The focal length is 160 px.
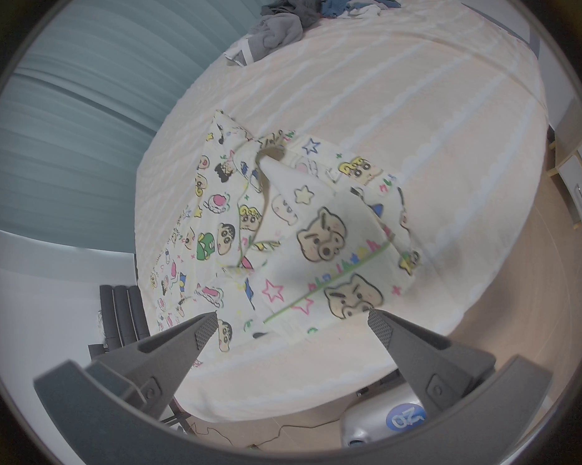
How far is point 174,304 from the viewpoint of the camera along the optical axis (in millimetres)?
285

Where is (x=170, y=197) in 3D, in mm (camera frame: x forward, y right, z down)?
(398, -353, -103)

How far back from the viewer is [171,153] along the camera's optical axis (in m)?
0.47

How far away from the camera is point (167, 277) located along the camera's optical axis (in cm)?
33.7

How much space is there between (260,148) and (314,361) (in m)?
0.26

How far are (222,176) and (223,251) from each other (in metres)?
0.14

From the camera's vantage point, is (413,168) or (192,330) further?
(413,168)

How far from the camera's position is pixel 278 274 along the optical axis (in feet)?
0.51

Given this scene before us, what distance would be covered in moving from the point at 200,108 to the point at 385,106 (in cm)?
59.3

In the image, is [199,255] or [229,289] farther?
[199,255]

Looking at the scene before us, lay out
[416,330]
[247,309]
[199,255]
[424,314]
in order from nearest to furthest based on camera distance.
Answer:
[416,330] → [424,314] → [247,309] → [199,255]

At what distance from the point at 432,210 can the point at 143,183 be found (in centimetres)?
110.0

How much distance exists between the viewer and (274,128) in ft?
0.81

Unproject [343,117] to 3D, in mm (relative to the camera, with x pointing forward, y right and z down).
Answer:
(192, 75, -163)

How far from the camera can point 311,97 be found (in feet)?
0.73

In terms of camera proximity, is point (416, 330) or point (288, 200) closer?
point (416, 330)

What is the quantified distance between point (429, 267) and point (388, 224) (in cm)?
6.4

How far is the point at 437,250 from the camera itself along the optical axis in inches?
4.81

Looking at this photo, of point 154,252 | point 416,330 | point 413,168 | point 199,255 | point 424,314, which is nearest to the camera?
point 416,330

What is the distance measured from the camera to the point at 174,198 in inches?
14.99

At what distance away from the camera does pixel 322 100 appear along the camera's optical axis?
213 mm

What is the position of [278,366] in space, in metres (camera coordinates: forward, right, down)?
(0.173, -0.016, 0.175)

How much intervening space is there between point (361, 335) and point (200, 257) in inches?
10.65
